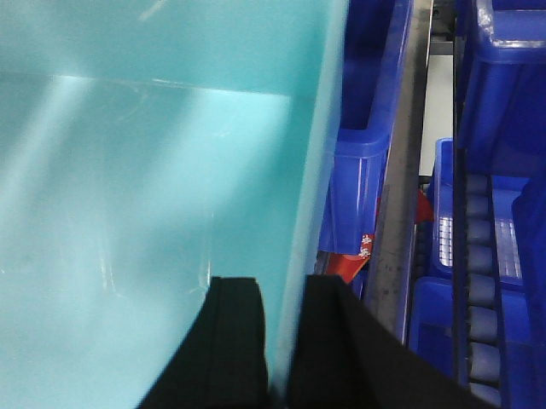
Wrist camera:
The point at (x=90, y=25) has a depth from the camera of 22 centimeters.
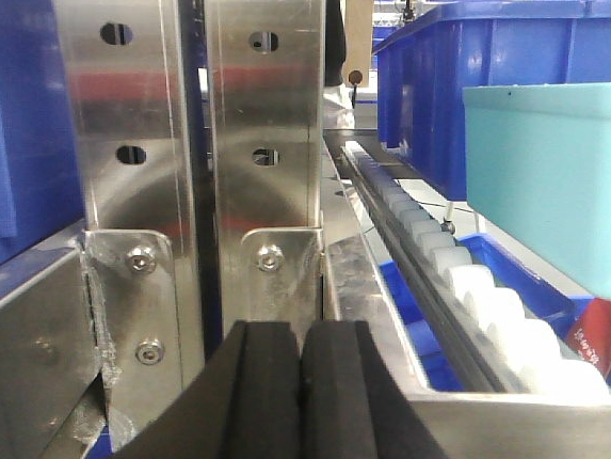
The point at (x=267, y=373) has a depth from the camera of 9 centimeters.
